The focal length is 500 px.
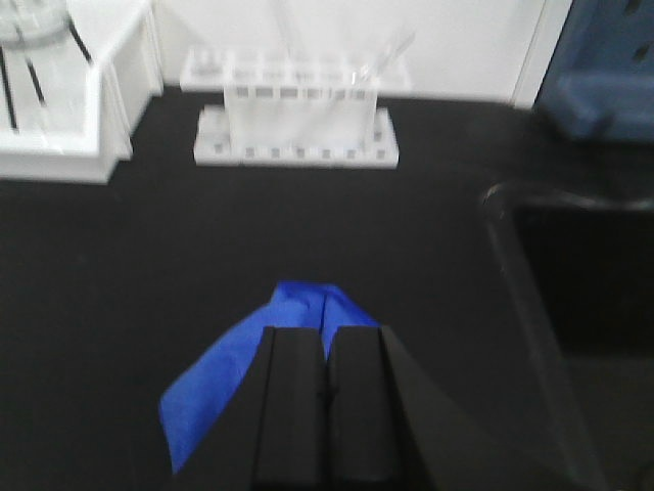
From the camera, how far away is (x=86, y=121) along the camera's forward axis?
0.453 m

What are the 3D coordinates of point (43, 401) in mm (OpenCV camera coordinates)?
(-192, 117, 345)

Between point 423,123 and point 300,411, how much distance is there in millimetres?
572

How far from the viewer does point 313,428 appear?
82mm

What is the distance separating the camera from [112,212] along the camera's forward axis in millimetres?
479

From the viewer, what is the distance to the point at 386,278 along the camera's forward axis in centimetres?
43.8

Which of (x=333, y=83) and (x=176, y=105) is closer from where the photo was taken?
(x=333, y=83)

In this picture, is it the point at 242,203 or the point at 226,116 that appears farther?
the point at 226,116

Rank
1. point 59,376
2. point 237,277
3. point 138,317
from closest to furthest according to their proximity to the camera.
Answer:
point 59,376
point 138,317
point 237,277

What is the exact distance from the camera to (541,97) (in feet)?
2.117

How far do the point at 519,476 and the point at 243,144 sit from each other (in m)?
0.515

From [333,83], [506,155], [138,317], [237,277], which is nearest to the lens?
[138,317]

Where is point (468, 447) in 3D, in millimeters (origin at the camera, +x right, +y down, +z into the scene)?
(20, 31, 72)

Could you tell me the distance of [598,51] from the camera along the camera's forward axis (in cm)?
59.8

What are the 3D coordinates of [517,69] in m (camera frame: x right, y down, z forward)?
(0.241, -0.203, 0.644)

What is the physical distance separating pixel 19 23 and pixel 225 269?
28.2 centimetres

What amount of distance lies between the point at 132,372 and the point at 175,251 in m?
0.119

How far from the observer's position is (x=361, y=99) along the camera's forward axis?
52.0 cm

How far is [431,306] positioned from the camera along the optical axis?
1.377ft

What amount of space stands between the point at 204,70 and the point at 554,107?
0.413 m

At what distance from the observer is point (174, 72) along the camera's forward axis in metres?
0.649

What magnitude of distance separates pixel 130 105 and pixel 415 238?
0.337 metres
